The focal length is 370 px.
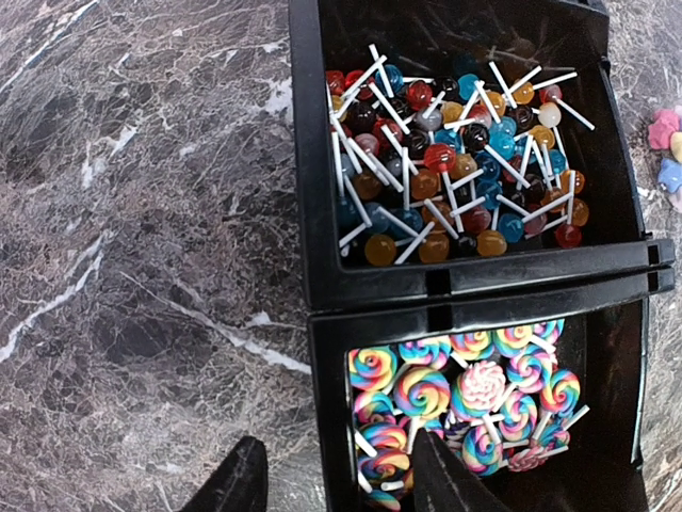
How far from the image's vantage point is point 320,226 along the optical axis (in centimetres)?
9.4

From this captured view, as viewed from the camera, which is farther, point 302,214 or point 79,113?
point 79,113

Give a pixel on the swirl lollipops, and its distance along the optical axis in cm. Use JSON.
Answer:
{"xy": [469, 389], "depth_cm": 15.5}

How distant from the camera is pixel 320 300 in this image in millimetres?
94

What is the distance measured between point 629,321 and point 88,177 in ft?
0.972

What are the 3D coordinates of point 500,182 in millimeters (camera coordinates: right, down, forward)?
(83, -37, 165)

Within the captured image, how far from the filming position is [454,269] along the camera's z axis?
9.6 cm

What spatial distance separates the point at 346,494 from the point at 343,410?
3.0cm

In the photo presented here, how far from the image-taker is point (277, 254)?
172 millimetres

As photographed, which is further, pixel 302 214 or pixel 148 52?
pixel 148 52

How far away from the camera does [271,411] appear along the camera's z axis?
16.7 cm

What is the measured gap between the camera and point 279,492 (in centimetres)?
16.4

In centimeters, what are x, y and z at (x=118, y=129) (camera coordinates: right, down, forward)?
(-11.9, -7.1, 17.3)

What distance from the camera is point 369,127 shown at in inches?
6.35

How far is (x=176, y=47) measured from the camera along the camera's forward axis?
6.98 inches

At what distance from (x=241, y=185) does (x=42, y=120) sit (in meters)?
0.151

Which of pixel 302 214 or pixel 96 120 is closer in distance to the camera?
pixel 302 214

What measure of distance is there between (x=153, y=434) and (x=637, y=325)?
0.253 meters
